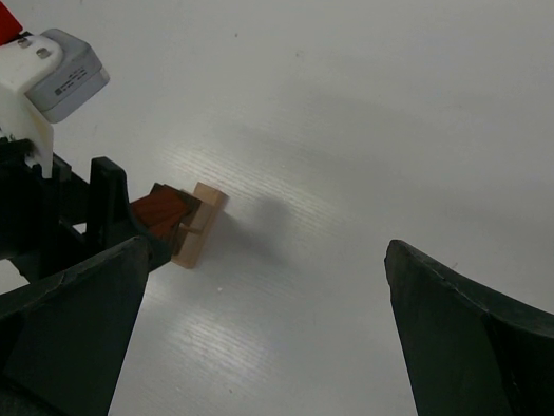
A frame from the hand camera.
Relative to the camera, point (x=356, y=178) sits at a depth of 42.3 cm.
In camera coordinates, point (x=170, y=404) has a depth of 43.1 cm.
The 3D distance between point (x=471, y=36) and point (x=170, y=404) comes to 49.0 cm.
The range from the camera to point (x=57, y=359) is 9.2 cm.
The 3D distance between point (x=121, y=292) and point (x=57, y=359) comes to 3.6 cm.
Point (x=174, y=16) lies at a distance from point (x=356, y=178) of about 30.8 cm.
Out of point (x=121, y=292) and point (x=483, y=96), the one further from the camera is point (x=483, y=96).
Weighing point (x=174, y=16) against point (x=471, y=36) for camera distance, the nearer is point (x=471, y=36).
